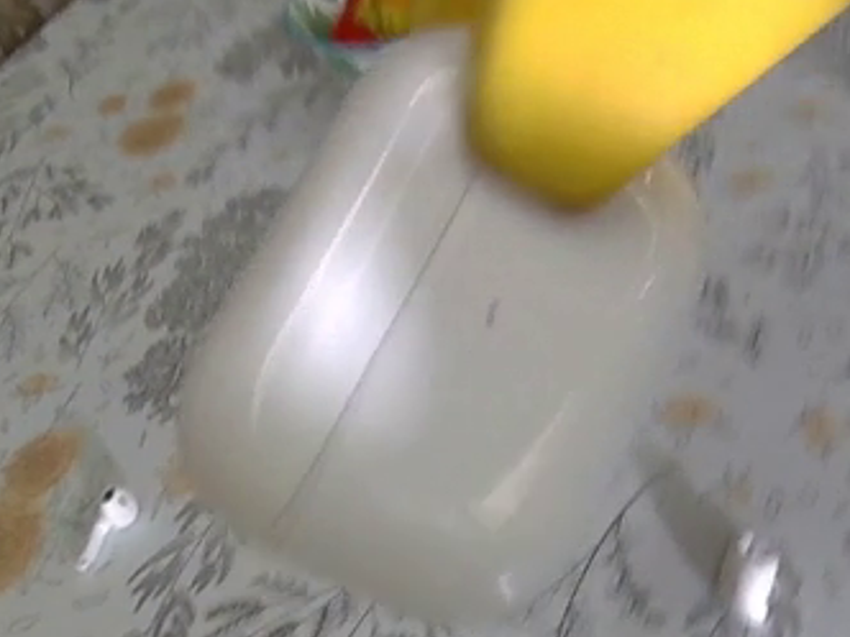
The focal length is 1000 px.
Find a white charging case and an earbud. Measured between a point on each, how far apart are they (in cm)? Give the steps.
White charging case: pixel (423, 374), depth ≈ 9.5 cm
Earbud: pixel (116, 507), depth ≈ 36.4 cm
Offset in the image plane ≈ 14.3 cm
Depth offset = 36.4 − 9.5 = 26.9 cm
Distance = √(offset in the image plane² + depth offset²) = √(14.3² + 26.9²) = 30.5 cm
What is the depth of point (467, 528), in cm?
9.8
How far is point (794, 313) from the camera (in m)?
0.385
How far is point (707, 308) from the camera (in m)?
0.396
